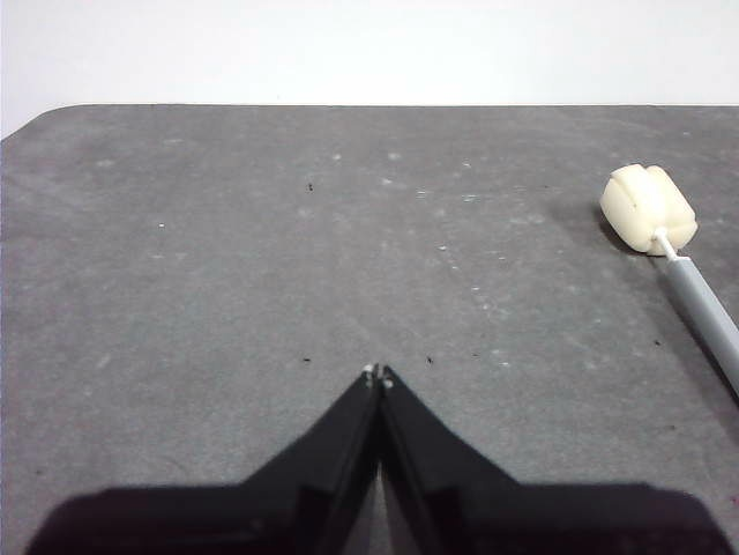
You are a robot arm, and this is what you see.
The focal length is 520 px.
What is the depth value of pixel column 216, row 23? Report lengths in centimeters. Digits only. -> 65.7
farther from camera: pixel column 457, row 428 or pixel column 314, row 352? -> pixel column 314, row 352
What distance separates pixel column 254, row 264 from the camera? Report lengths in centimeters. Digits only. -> 38.6
